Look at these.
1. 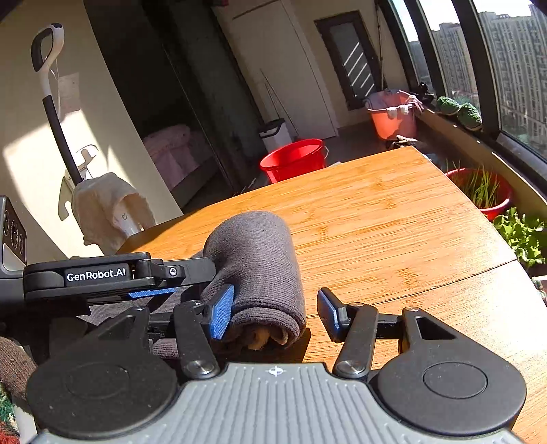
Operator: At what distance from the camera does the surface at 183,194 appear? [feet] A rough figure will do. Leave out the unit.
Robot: 7
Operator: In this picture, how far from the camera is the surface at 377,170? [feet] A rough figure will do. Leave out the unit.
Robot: 1
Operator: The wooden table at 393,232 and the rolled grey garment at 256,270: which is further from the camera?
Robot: wooden table
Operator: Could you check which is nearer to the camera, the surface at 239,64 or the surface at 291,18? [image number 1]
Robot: surface at 291,18
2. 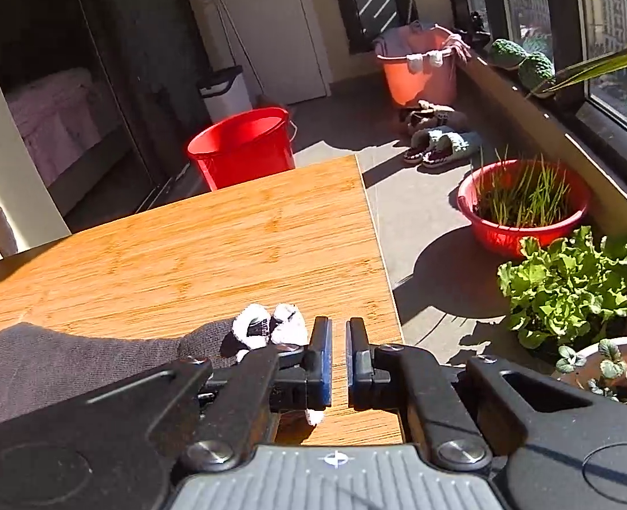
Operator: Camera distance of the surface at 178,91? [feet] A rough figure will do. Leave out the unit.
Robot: 7
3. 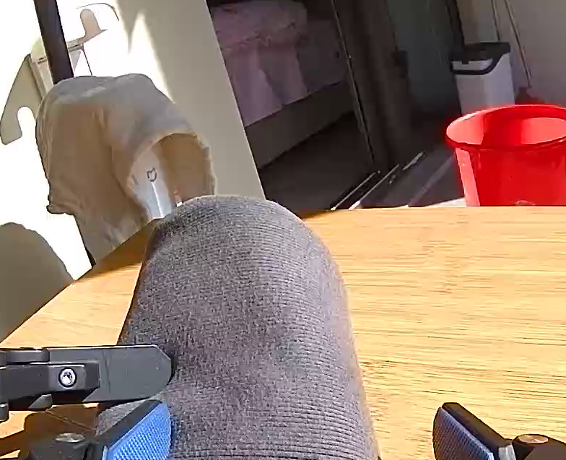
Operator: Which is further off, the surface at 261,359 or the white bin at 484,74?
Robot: white bin at 484,74
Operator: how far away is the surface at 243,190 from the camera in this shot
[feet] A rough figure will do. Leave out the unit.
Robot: 4
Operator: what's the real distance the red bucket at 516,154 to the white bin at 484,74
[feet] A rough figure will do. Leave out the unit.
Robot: 3
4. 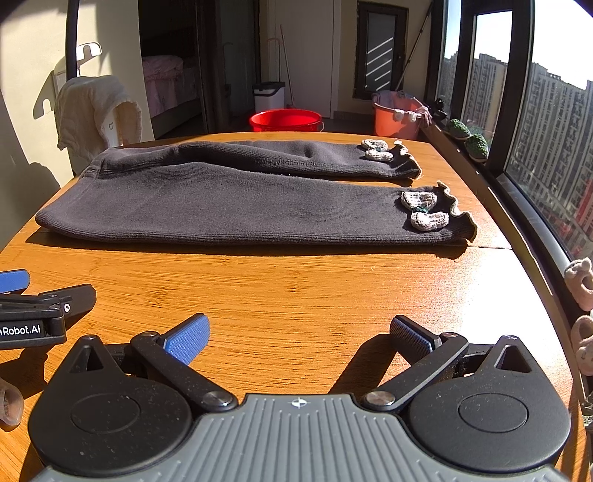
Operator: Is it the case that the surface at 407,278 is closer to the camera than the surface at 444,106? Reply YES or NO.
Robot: YES.
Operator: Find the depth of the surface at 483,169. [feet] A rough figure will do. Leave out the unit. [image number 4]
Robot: 4
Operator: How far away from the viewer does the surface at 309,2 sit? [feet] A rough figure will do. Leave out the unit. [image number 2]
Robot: 7
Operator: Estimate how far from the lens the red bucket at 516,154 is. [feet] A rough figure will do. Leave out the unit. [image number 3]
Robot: 4
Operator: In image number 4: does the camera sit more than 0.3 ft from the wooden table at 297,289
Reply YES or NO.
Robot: YES.
